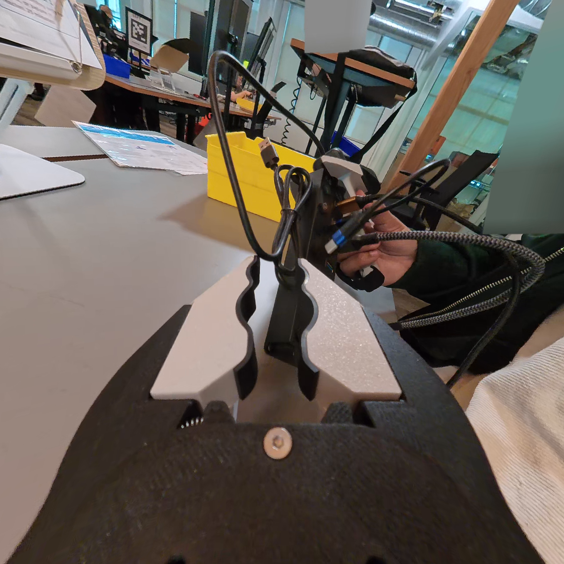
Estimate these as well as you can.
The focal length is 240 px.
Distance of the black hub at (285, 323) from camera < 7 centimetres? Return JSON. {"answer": false}
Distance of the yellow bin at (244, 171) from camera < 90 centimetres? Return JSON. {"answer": true}
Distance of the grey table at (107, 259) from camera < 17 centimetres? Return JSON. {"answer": false}
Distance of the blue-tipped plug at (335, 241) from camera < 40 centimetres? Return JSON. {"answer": true}
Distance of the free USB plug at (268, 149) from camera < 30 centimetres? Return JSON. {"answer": true}
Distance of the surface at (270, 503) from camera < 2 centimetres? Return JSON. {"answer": false}
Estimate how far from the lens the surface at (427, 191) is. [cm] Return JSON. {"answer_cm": 172.0}
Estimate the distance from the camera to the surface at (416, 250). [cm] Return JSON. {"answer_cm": 29.2}
